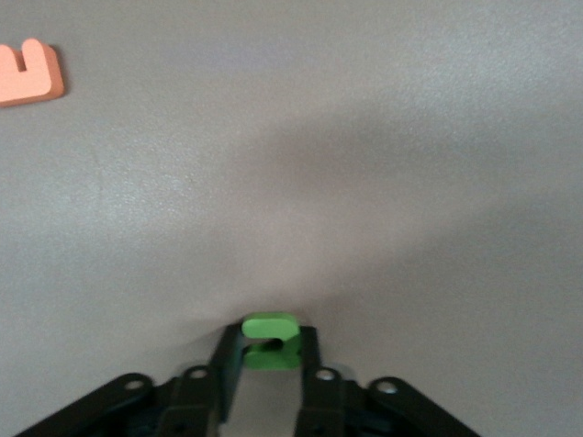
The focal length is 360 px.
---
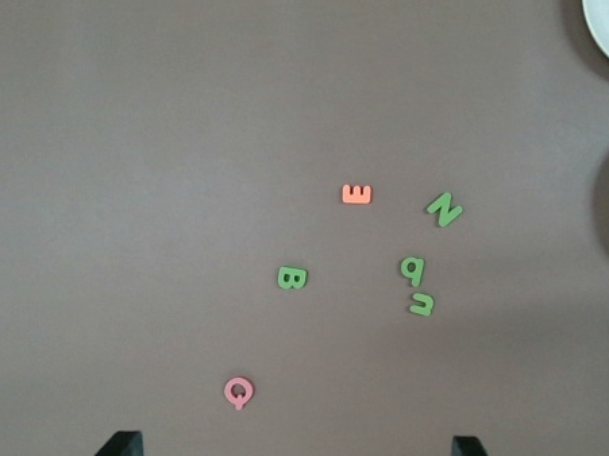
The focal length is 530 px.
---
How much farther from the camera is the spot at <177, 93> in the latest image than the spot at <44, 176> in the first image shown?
47.3 cm

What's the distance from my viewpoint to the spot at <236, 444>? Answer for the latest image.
61.7 cm

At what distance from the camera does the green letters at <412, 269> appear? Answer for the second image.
60.4 cm

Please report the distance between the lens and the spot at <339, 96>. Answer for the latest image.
61.0 cm

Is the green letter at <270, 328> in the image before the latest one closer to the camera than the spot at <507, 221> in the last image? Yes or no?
Yes

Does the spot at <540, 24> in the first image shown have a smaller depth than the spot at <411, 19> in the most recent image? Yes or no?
Yes

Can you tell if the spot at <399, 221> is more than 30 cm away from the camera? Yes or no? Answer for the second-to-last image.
No

